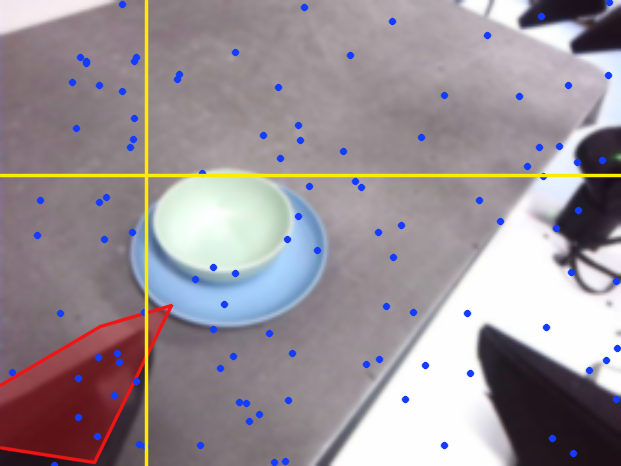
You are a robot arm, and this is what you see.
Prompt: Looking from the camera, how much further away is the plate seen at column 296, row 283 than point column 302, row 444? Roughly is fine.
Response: That's about 10 centimeters.

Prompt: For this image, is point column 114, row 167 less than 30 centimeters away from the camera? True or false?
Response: false

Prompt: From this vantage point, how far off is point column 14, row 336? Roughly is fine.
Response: I'd estimate 40 centimeters.

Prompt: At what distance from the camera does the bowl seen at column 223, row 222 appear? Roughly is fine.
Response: That's 51 centimeters.

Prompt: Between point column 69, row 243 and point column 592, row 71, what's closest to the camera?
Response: Point column 69, row 243 is the nearer one.

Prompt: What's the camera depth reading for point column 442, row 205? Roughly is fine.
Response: Depth: 58 centimeters.

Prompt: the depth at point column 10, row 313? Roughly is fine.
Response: Roughly 41 centimeters from the viewpoint.

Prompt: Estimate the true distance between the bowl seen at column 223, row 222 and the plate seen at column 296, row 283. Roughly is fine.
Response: I get 11 centimeters.

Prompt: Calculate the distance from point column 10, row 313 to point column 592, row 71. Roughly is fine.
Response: Estimated: 103 centimeters.

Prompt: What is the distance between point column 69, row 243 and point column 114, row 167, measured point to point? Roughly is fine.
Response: About 12 centimeters.

